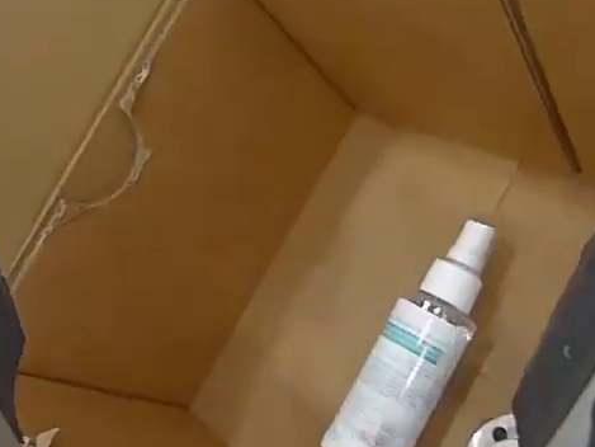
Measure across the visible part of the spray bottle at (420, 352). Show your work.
Actual span ≈ 3.9 cm
Endpoints: (380, 331), (454, 371)
Span in pixels = √((454 - 380)² + (371 - 331)²) = 84 px
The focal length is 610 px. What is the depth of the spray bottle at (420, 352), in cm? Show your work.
Depth = focal length × actual span / span in pixels = 610 × 3.9 / 84 = 28.3 cm
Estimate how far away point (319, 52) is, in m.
0.331
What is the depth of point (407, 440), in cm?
28.0
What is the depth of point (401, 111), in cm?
34.7
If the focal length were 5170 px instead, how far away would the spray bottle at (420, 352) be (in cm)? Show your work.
Depth = focal length × actual span / span in pixels = 5170 × 3.9 / 84 = 240.0 cm
